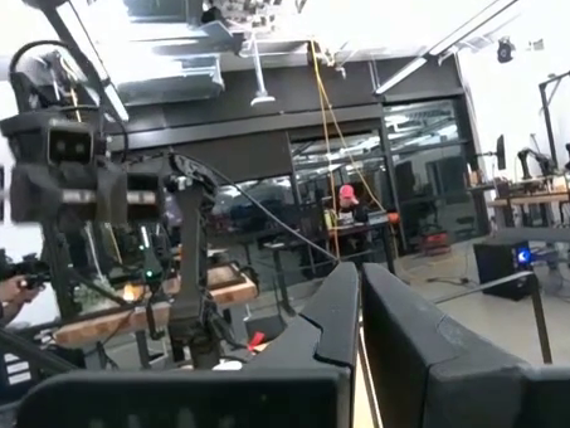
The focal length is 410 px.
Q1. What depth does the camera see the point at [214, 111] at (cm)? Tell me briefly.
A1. The point at [214, 111] lies at roughly 493.8 centimetres from the camera.

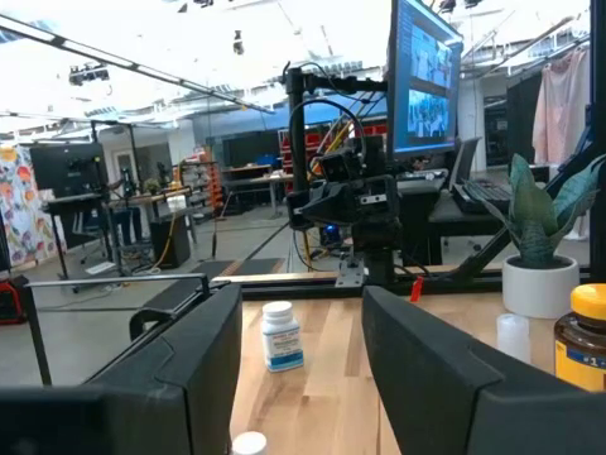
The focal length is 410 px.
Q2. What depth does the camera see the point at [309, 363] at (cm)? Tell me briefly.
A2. The point at [309, 363] lies at roughly 48.6 centimetres from the camera.

